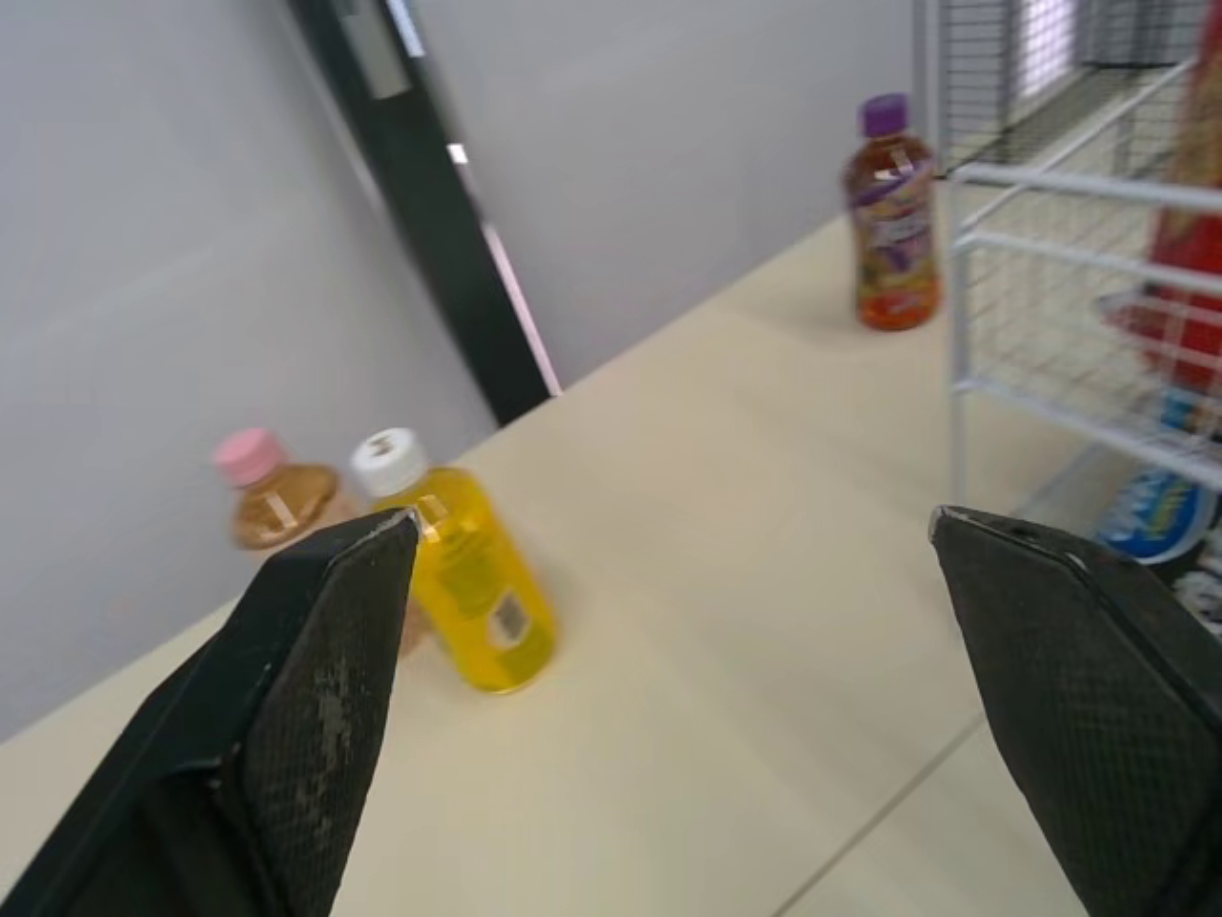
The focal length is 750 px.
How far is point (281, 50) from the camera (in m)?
0.548
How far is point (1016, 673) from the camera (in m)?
0.082
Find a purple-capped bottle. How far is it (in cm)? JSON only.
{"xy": [896, 218], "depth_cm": 49.3}
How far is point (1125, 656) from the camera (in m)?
0.066
